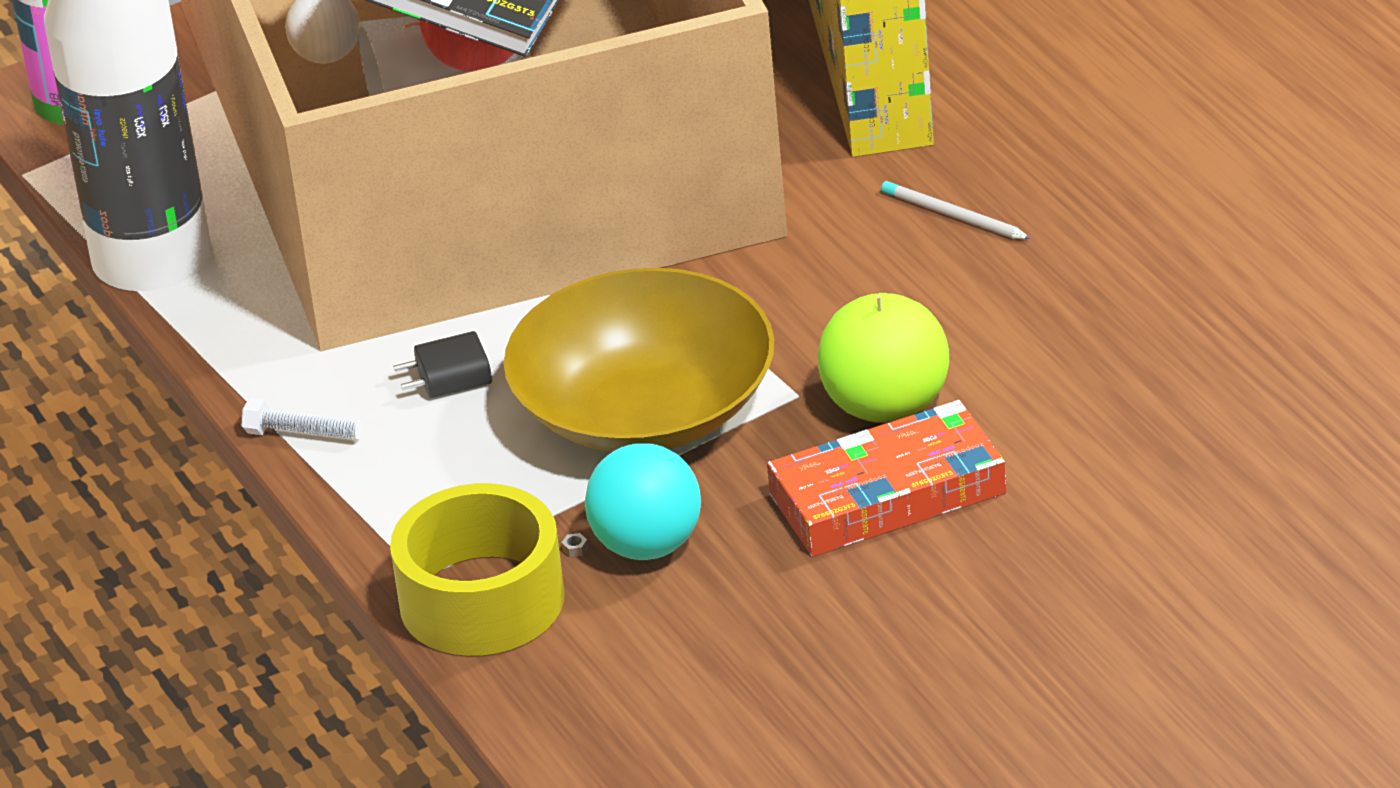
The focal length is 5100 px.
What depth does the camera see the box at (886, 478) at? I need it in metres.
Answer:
2.95 m.
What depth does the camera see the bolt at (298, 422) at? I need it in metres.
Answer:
3.05 m.
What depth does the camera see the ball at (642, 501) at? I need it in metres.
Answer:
2.90 m.
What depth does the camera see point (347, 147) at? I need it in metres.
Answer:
3.03 m.
